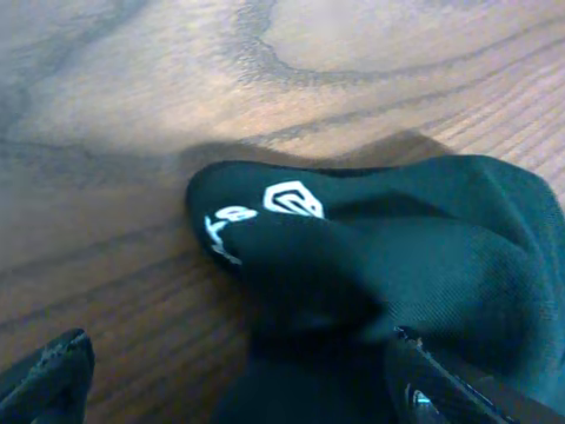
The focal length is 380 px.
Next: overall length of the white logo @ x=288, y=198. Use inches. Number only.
0.7
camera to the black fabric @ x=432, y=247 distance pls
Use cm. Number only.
10.3
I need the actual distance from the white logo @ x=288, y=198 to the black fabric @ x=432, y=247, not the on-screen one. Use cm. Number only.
4.2
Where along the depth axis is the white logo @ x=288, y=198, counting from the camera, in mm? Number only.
114
